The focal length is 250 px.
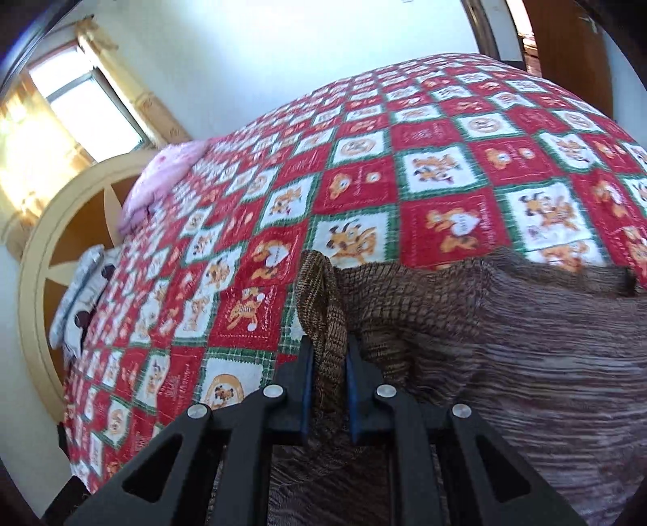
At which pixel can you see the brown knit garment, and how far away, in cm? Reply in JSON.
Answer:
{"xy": [526, 343], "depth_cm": 9.0}

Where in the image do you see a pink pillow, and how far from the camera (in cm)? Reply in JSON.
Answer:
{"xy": [161, 177], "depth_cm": 95.8}

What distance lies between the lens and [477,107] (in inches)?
10.71

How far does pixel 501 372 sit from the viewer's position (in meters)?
0.091

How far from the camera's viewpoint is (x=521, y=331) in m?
0.094

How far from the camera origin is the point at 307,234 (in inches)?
9.99

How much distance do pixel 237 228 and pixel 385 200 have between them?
22.3cm

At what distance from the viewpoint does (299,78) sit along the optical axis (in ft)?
4.884

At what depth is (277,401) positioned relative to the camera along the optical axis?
0.068 metres

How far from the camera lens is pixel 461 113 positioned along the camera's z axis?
0.278 meters

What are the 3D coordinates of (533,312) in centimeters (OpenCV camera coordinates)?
(11.0, 1.8, 9.6)

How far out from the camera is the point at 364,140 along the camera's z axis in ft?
1.074

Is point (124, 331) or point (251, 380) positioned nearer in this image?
point (251, 380)

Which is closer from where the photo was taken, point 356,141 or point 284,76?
point 356,141

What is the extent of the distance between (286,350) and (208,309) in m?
0.138

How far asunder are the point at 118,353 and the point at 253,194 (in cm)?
40.0

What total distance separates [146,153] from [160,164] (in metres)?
0.442

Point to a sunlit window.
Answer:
(89, 109)

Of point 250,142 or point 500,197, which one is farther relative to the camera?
point 250,142

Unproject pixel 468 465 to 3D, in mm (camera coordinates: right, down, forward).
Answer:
(33, 43, 38)
